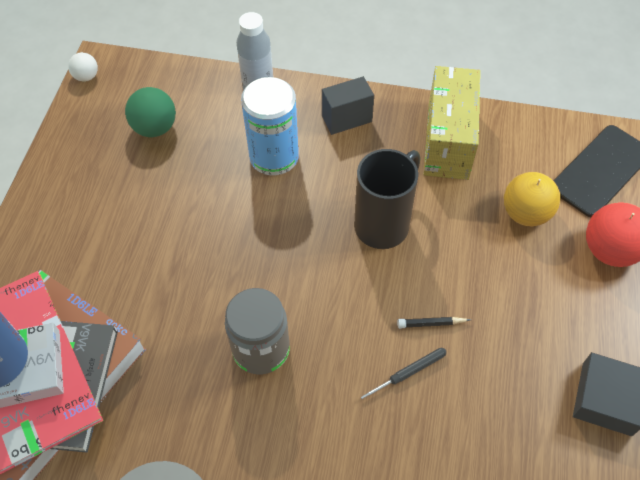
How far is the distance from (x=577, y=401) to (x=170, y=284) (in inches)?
19.22

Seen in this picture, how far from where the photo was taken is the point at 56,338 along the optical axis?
80.9 cm

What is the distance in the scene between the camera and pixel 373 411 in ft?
2.755

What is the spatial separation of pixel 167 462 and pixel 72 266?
0.945 ft

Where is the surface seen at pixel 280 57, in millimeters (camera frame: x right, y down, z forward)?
(-115, -530, 2207)

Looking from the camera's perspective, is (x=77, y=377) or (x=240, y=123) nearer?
(x=77, y=377)

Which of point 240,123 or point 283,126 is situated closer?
point 283,126

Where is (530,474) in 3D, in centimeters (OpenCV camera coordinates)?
(22.2, 24.8, 80.3)

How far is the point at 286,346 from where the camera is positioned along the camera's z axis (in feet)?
2.767

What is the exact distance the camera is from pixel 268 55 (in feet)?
3.360

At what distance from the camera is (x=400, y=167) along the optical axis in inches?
35.54

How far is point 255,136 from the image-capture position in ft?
3.082

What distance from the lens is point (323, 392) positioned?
2.794 ft

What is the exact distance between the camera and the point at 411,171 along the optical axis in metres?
0.887

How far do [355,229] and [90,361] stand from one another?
35.2cm

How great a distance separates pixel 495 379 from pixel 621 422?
0.137m
